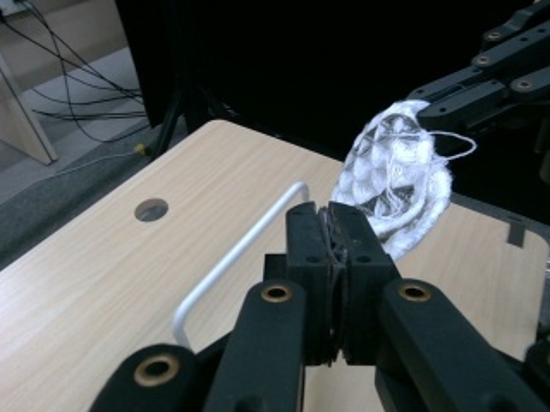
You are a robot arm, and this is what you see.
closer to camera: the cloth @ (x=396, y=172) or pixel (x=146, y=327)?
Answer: The cloth @ (x=396, y=172) is closest.
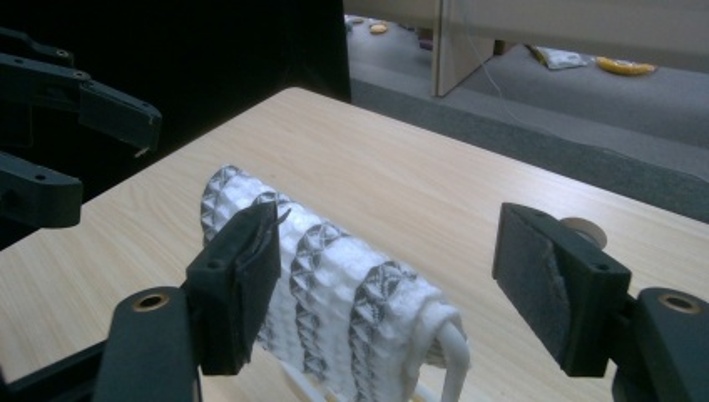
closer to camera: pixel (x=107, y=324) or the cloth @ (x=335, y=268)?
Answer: The cloth @ (x=335, y=268) is closest.
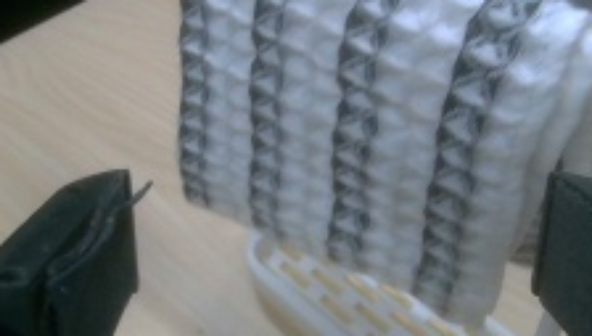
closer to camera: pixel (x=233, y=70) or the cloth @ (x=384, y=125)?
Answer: The cloth @ (x=384, y=125) is closest.
